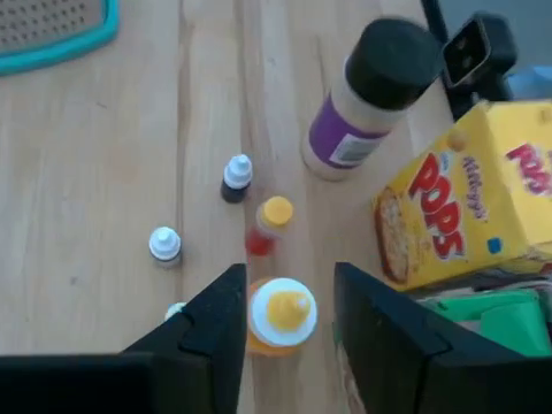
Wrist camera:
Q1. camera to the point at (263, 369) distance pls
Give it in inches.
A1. about 8.9 inches

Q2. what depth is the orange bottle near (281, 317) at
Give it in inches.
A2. about 5.6 inches

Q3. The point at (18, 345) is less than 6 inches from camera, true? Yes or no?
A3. no

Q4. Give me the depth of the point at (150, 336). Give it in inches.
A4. about 2.5 inches

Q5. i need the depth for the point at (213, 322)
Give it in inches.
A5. about 2.7 inches

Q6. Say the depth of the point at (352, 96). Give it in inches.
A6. about 8.0 inches

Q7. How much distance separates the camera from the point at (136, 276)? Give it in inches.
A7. about 9.1 inches

